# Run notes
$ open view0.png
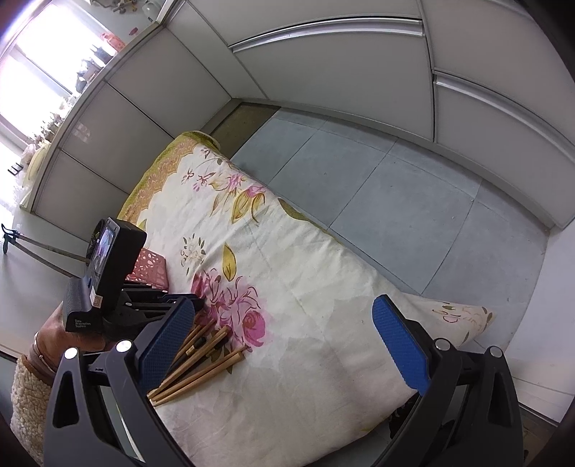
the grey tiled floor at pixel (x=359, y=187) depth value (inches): 23.3
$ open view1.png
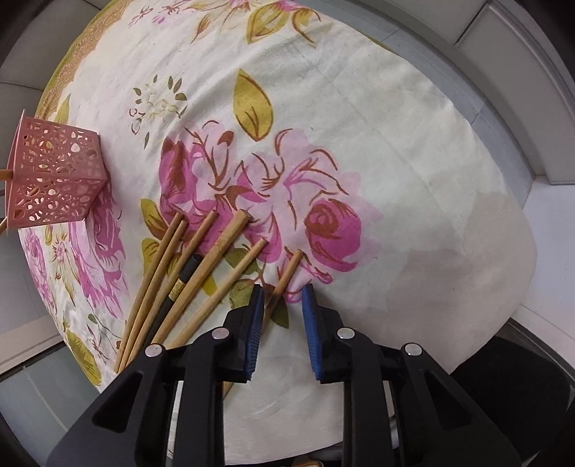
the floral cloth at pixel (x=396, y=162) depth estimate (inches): 4.2
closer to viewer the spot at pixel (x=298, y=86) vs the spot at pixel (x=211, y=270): spot at pixel (x=298, y=86)
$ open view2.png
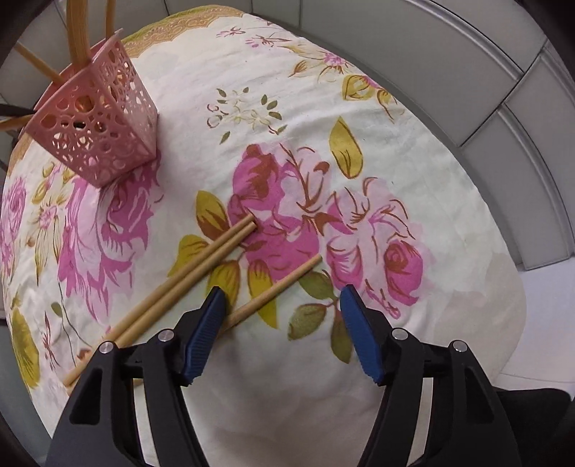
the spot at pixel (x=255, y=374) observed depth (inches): 4.3
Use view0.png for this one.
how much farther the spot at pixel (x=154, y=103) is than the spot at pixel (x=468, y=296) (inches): 19.3
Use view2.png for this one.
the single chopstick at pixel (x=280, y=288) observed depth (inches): 4.8
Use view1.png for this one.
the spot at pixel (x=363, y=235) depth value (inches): 4.6
